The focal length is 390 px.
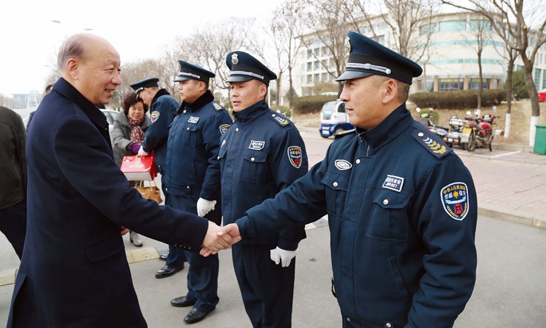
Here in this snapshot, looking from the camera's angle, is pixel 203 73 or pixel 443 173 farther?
pixel 203 73

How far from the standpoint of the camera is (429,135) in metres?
1.62

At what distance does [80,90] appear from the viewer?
177cm

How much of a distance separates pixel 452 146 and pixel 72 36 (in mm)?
12980

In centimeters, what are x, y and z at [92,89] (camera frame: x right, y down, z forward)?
(-83, -34, 178)

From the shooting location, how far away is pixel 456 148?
12.8 metres

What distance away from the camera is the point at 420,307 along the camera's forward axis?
143 cm

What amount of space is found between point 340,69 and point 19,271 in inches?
941

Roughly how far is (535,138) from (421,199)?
1232 cm

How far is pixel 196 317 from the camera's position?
321cm

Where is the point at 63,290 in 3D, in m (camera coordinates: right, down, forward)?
(-0.92, 0.55, 1.71)

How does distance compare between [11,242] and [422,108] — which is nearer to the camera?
[11,242]

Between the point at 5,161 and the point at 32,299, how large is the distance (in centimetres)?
187

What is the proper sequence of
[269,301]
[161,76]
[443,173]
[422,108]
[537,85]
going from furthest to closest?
[537,85] > [161,76] > [422,108] > [269,301] > [443,173]

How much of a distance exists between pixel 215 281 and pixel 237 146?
51.8 inches

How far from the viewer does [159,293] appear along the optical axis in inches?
146

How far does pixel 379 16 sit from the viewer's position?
750 inches

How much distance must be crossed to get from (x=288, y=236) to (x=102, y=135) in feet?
4.25

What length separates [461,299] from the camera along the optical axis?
55.1 inches

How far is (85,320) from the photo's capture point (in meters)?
1.76

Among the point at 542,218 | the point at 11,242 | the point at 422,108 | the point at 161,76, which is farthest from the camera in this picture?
the point at 161,76

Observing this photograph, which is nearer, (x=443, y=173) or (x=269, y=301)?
(x=443, y=173)

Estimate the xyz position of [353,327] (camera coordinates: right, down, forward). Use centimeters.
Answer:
(36, 74, 175)
